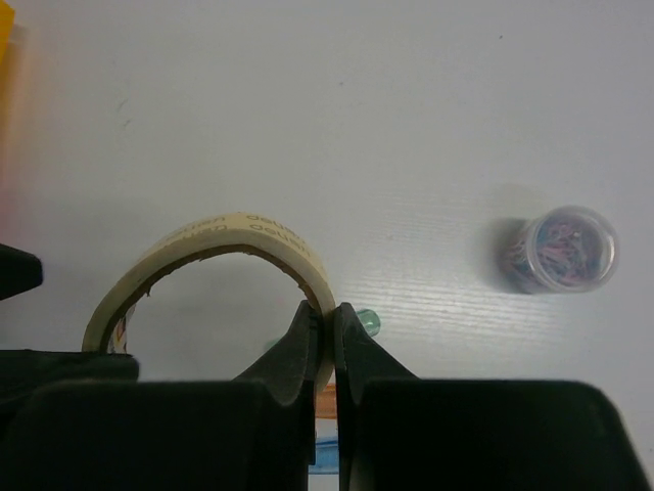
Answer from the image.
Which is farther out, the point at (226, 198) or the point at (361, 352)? The point at (226, 198) sits farther back.
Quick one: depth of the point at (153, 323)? Close to 302 mm.
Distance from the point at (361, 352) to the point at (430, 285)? That's roughly 226 mm.
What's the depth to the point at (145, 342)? Maybe 300 mm.
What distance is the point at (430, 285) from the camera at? It's roughly 310 mm from the lens.
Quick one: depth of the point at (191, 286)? 306 mm, roughly.
